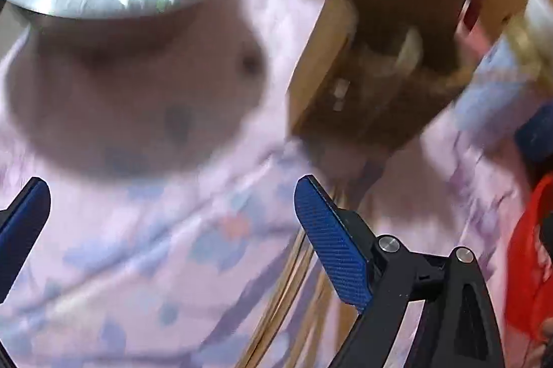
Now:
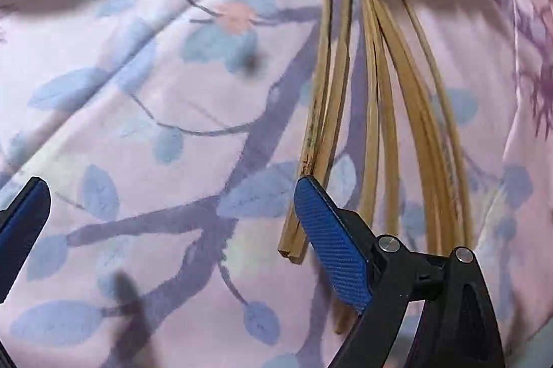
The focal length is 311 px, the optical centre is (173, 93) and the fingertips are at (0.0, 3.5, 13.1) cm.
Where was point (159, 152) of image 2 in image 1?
[160, 318]
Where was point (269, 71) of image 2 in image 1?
[247, 274]
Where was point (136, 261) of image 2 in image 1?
out of view
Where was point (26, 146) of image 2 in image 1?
[57, 289]
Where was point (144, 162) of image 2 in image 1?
[149, 321]
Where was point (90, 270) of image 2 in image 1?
out of view
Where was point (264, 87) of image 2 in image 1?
[241, 286]
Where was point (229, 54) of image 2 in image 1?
[221, 258]
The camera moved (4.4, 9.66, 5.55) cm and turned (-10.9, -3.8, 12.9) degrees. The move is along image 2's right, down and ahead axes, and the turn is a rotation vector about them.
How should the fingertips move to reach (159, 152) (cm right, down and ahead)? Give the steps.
Same point in image 1: (160, 318)
Lens distortion: too large to triangulate
Depth ≈ 16.0 cm
Right of the camera = (x - centre x) × depth / focal length = (159 - 173) × 16.0 / 311 = -0.7 cm
Down from the camera = (y - centre y) × depth / focal length = (152 - 93) × 16.0 / 311 = 3.0 cm
From the fingertips = (right, down, depth) - fingertips = (-0.7, 3.0, 16.0) - (0.0, 3.5, 13.1) = (-0.7, -0.5, 2.9) cm
Would the fingertips close on that exact spot? no
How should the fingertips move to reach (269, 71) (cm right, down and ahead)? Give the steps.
Same point in image 1: (247, 274)
Lens distortion: too large to triangulate
Depth ≈ 17.3 cm
Right of the camera ≈ 5.5 cm
Down from the camera ≈ -1.3 cm
From the fingertips = (right, down, depth) - fingertips = (5.5, -1.3, 17.3) - (0.0, 3.5, 13.1) = (5.5, -4.8, 4.2) cm
Would the fingertips close on that exact spot? no
